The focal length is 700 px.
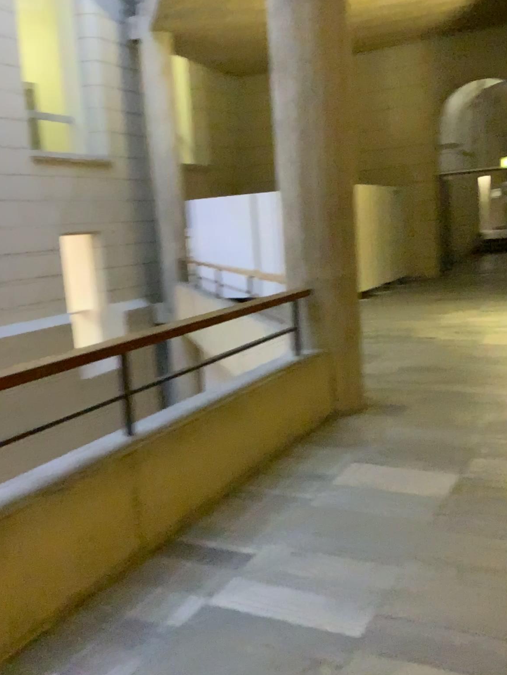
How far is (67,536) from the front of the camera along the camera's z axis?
8.77ft

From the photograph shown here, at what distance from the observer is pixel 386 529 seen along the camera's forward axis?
3132mm

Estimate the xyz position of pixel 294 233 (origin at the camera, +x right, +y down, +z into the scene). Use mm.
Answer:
(281, -715, 4822)

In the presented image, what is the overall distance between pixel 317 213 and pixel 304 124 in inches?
23.2

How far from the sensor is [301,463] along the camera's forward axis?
409 centimetres

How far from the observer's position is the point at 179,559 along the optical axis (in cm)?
296

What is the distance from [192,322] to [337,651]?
1702mm

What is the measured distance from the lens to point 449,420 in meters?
4.62

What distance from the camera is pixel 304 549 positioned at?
298 cm

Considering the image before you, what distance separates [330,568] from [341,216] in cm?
278

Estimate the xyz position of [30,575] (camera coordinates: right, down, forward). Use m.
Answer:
(-0.79, 0.85, 2.50)

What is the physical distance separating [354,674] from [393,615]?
36cm

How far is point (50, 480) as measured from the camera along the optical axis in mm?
2648

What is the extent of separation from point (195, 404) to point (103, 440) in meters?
0.74

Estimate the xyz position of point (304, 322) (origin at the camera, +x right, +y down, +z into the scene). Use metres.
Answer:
(0.35, -0.11, 4.87)

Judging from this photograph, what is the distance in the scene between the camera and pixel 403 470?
3.85 metres

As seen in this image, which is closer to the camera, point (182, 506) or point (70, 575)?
point (70, 575)

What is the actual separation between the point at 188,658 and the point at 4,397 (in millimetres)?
1103

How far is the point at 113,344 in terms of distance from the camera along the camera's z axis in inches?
118
